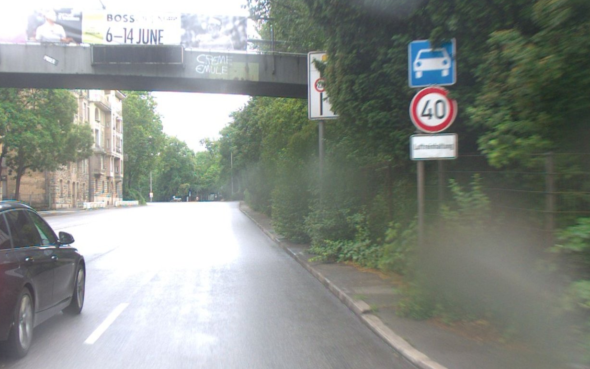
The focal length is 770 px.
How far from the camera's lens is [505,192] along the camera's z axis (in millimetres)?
11469

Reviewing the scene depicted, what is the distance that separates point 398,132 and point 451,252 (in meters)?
1.84

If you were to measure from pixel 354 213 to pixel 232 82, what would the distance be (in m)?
6.24

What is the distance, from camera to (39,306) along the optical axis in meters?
7.64

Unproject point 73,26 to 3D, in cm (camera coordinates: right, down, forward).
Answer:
(-603, -410, 2072)

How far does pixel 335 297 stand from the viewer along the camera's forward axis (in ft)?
40.1

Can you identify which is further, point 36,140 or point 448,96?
point 36,140

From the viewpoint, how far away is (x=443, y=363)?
7.28 meters

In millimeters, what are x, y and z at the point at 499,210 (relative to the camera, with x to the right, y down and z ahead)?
(2813, 340, 10923)

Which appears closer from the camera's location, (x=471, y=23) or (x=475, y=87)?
(x=471, y=23)

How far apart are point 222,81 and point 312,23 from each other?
358 inches

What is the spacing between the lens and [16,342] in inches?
268

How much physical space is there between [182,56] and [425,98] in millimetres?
11298

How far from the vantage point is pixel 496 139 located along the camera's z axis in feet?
31.3

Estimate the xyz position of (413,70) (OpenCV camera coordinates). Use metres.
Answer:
(1.60, -1.48, 10.71)

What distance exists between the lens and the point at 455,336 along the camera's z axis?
861cm

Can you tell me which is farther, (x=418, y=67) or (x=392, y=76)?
(x=392, y=76)

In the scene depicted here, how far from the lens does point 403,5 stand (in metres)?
10.6

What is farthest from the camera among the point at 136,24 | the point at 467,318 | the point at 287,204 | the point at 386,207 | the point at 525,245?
the point at 287,204

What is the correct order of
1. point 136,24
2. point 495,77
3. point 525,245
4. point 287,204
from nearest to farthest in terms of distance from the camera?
point 495,77 < point 525,245 < point 136,24 < point 287,204

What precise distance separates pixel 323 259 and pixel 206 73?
7.39 meters

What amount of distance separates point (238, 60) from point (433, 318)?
44.1ft

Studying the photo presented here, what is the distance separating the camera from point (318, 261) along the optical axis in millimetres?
16368
